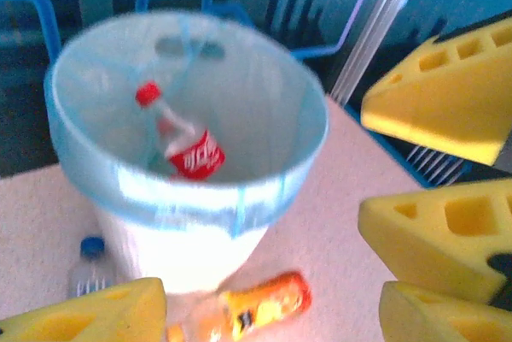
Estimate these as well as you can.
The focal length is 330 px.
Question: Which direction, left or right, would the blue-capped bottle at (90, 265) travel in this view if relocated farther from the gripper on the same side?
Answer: left

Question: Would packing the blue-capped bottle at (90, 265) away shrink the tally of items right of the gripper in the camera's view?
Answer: no

